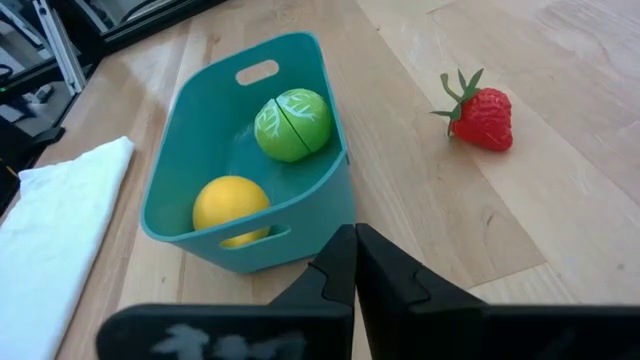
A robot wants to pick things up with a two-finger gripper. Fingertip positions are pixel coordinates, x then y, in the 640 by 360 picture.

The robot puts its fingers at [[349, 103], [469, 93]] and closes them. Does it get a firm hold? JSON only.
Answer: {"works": false, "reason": "finger_hits_object"}

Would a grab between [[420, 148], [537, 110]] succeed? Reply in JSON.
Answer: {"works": true}

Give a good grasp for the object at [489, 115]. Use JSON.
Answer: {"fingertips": [[436, 146], [517, 108]]}

